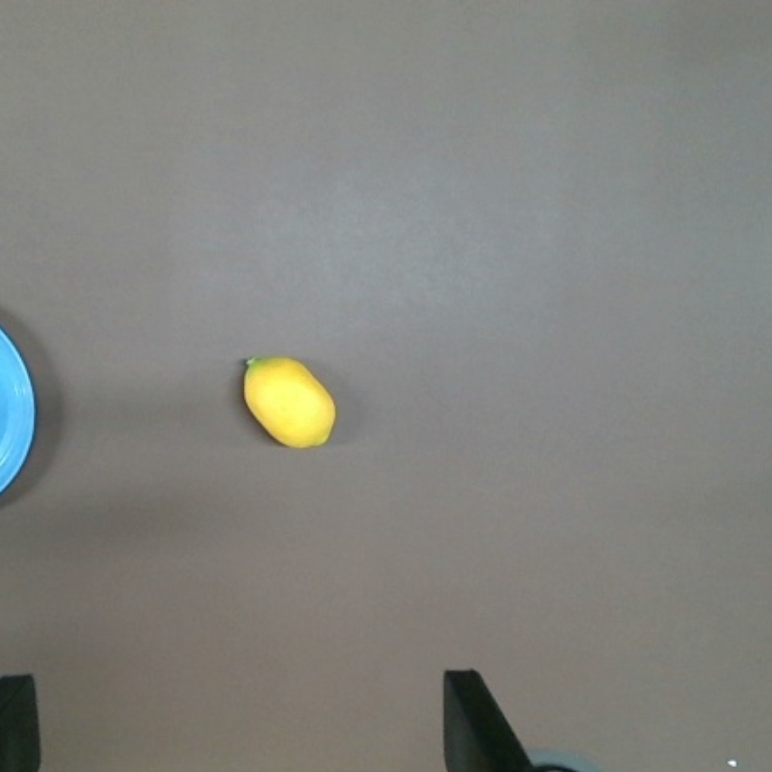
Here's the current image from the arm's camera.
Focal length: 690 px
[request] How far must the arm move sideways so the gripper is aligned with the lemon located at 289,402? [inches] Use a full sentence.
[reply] To line the gripper up with the lemon located at 289,402, it needs to move 0.6 in right.
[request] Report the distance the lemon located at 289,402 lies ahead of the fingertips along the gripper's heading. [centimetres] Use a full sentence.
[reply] The lemon located at 289,402 lies ahead of the gripper tips, along the gripper axis, by 41.1 cm.
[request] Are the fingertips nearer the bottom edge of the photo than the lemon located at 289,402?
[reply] Yes.
